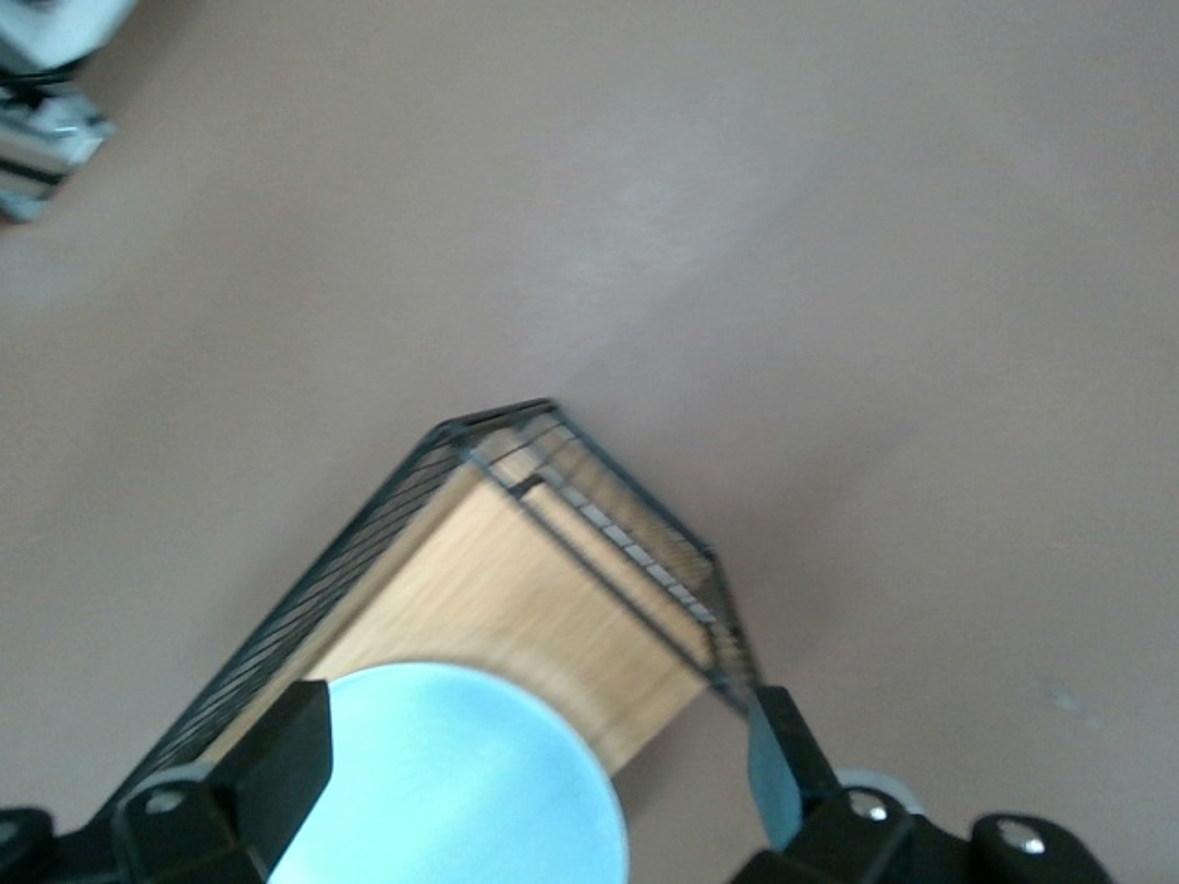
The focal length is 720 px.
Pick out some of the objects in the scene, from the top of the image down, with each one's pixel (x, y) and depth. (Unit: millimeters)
- black wire basket: [535, 509]; 280 mm
- light blue plate: [444, 774]; 334 mm

